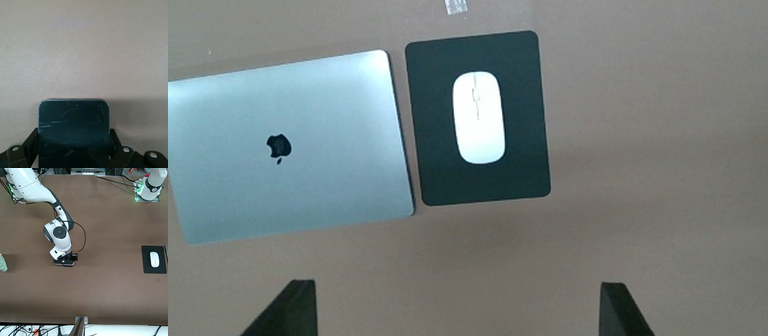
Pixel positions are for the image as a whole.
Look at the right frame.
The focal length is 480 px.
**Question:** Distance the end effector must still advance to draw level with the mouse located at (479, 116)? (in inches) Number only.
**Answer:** 17.0

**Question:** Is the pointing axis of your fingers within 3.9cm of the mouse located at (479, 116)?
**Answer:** Yes

